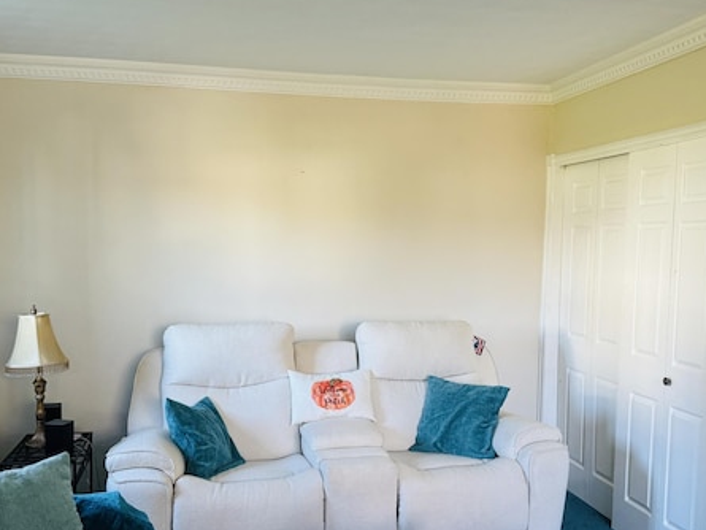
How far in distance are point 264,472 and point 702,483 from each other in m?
1.93

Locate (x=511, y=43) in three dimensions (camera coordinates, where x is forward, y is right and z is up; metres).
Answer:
(3.37, 0.76, 1.06)

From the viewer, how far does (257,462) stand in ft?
10.7

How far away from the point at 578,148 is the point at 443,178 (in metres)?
0.80

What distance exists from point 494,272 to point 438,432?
1255mm

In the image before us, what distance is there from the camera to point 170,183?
385 centimetres

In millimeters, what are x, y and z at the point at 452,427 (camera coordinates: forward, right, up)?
(3400, 502, -817)

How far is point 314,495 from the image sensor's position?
9.43 ft

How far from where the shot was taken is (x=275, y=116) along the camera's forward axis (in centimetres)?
398

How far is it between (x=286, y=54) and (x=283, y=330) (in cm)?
142

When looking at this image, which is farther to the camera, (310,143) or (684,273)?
(310,143)

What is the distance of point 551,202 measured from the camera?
4301 mm

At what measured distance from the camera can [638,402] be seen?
342 cm

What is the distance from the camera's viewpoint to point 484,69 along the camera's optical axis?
3851mm

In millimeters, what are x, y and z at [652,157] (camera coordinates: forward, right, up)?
(3347, 1448, 514)

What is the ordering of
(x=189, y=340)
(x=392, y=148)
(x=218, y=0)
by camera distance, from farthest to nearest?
(x=392, y=148) > (x=189, y=340) > (x=218, y=0)

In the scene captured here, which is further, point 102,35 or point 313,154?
point 313,154

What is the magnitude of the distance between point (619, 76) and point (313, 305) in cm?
206

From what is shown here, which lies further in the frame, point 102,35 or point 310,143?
point 310,143

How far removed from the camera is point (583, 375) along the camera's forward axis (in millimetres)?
3998

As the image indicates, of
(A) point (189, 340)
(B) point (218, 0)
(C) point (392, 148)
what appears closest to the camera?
(B) point (218, 0)

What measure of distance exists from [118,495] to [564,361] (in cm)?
281

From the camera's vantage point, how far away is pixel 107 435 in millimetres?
3778
